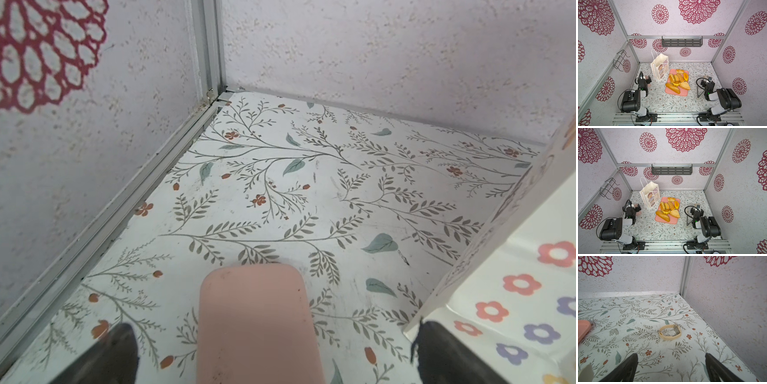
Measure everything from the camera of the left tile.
By how much should the gripper move forward to bring its tips level with the pink rounded block at pixel [253, 366] (centimetres)?
3.7 cm.
Is the pink rounded block at pixel [253, 366] right of the gripper or left of it?
Left.
Up or down in the image to point at the pink rounded block at pixel [253, 366]?
Down.
